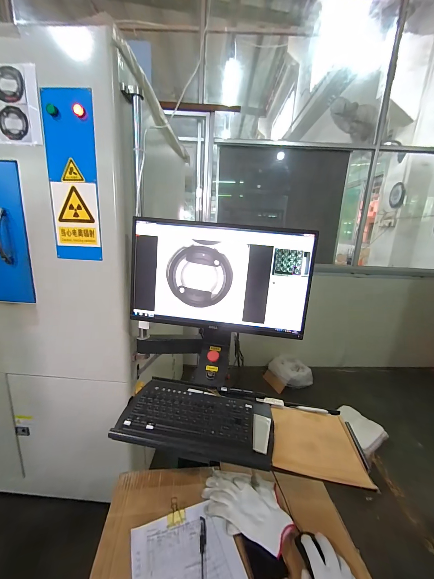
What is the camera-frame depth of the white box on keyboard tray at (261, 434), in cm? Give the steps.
Opposite edges: (262, 415), (258, 453)
Real size across the line of sight: about 9.2 cm
Apparent size = sqrt((262 - 258)^2 + (453 - 415)^2) = 38 px
Focal length: about 230 px
Distance = focal length * real size / apparent size = 230 * 9.2 / 38 = 55.7 cm
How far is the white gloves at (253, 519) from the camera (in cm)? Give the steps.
Opposite edges: (205, 483), (292, 528)
Real size across the line of sight: about 23.9 cm
Apparent size = sqrt((292 - 205)^2 + (528 - 483)^2) = 98 px
Distance = focal length * real size / apparent size = 230 * 23.9 / 98 = 56.1 cm
